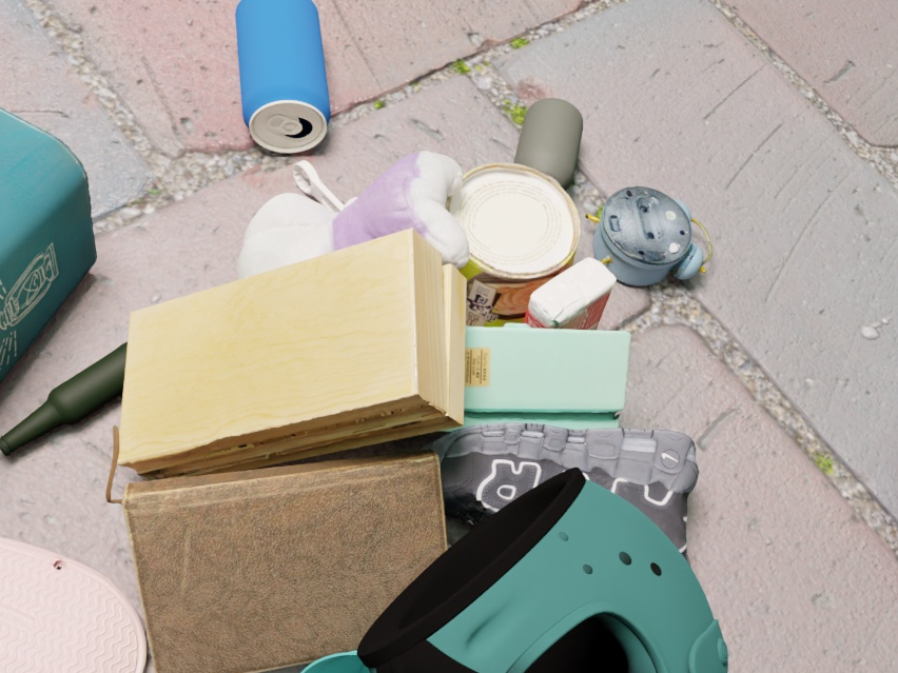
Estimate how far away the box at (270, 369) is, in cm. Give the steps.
Edges: (123, 394), (465, 321)
Real size ~ 25.4 cm
Size in the image = sqrt((465 - 123)**2 + (394 - 321)**2) = 350 px
Focal length ~ 970 px
Distance from the camera = focal length * real size / size in the image = 970 * 25.4 / 350 = 70.4 cm
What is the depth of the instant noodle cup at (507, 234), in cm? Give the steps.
Edges: (512, 163), (512, 321)
Real size ~ 13.9 cm
Size in the image = 321 - 163 = 158 px
Distance from the camera = focal length * real size / size in the image = 970 * 13.9 / 158 = 85.3 cm
